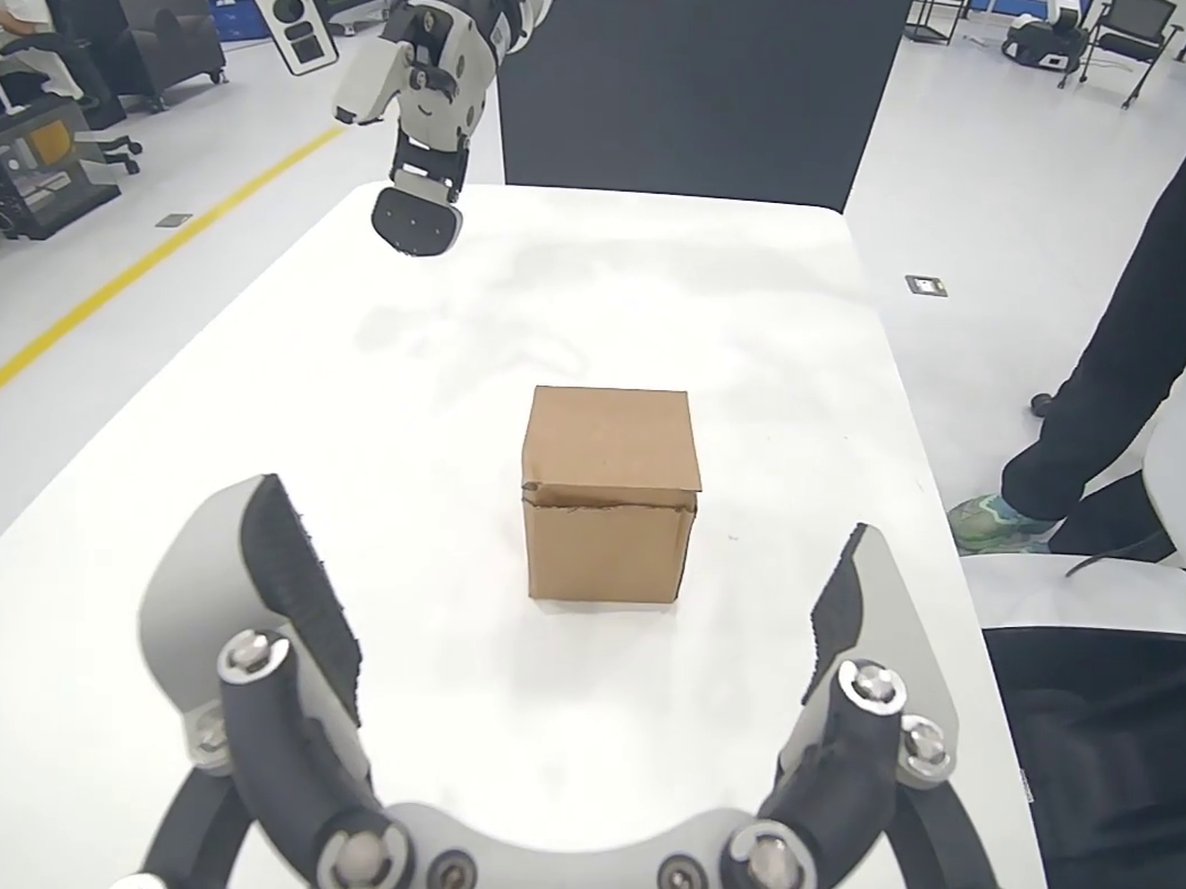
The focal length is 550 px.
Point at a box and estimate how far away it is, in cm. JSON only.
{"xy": [611, 471], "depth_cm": 23.9}
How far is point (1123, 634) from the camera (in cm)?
61.0
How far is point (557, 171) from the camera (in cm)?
116.0
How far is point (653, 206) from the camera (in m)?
0.623
